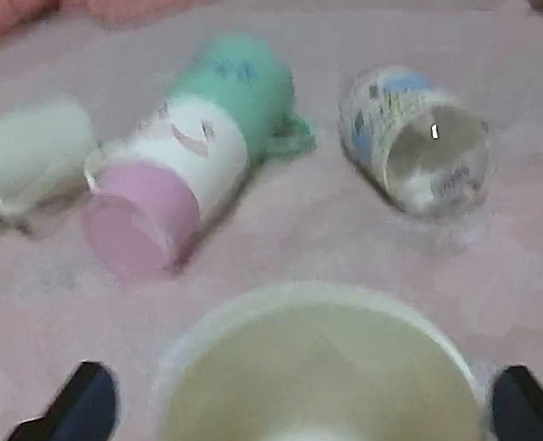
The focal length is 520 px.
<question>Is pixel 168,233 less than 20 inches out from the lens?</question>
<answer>yep</answer>
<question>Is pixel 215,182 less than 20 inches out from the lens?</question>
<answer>yep</answer>
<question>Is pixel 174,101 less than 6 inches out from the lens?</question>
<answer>nope</answer>
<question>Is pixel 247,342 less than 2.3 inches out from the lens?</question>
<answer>nope</answer>
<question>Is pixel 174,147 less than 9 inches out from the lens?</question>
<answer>nope</answer>
